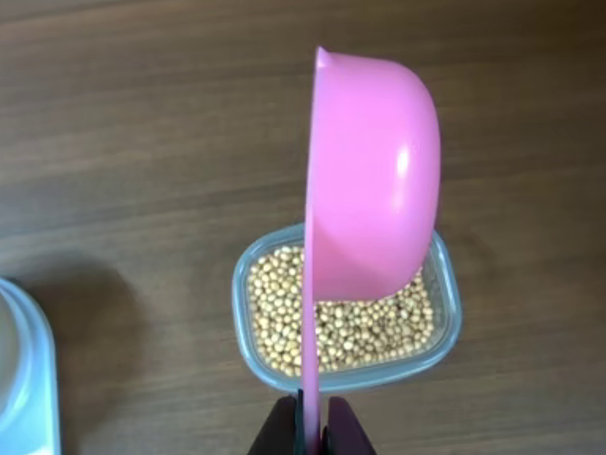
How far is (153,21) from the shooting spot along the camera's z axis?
52.0 cm

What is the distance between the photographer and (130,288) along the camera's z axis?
44.5 centimetres

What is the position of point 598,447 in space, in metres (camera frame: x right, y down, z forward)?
(0.237, 0.176, 0.398)

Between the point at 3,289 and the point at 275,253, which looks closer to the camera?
the point at 275,253

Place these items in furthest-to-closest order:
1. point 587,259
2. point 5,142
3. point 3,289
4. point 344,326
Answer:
point 5,142 → point 587,259 → point 3,289 → point 344,326

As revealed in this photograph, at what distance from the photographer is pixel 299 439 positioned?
0.246ft

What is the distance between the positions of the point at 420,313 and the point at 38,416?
30.7 centimetres

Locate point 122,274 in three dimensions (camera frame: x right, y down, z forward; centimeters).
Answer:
(-15.7, 4.1, 44.9)

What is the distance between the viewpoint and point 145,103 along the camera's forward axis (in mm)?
494

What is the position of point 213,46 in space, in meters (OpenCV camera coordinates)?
(-0.088, -0.179, 0.510)

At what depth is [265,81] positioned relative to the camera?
497 mm

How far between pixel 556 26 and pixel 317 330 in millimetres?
393

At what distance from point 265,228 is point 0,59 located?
0.320 meters

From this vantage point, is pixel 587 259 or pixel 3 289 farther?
pixel 587 259

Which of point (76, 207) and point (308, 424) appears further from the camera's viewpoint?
point (76, 207)

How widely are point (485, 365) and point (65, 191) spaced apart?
40.0 centimetres

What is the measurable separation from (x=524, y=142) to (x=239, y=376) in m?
0.333

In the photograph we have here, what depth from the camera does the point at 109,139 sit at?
48.5 cm

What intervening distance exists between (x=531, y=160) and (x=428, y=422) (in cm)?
25.2

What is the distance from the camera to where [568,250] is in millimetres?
443

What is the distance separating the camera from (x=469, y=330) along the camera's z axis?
42.7cm

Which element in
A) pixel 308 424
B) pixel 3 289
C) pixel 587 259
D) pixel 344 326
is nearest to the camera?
pixel 308 424

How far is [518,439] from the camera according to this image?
40.2 centimetres
